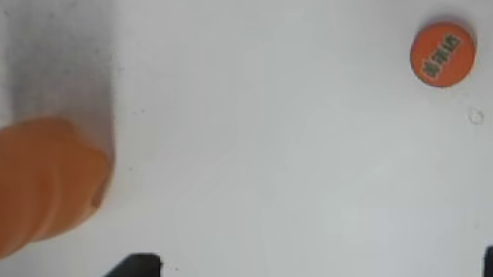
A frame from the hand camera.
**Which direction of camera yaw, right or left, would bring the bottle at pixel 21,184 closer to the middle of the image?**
Left

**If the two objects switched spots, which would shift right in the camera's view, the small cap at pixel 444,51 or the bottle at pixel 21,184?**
The bottle

